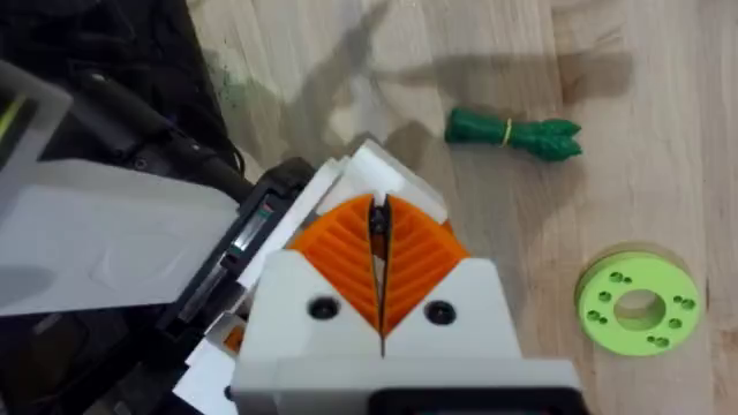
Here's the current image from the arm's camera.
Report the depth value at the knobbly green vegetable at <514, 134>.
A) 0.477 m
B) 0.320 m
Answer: B) 0.320 m
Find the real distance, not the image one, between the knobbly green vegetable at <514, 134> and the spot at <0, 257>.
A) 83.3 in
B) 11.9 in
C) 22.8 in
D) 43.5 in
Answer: B) 11.9 in
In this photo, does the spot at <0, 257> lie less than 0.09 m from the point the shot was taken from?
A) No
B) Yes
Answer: A) No
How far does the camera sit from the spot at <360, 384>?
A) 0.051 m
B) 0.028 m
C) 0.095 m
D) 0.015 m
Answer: C) 0.095 m
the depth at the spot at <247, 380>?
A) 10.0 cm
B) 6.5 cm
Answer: A) 10.0 cm
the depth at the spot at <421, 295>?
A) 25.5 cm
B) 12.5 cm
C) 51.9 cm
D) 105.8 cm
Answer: B) 12.5 cm
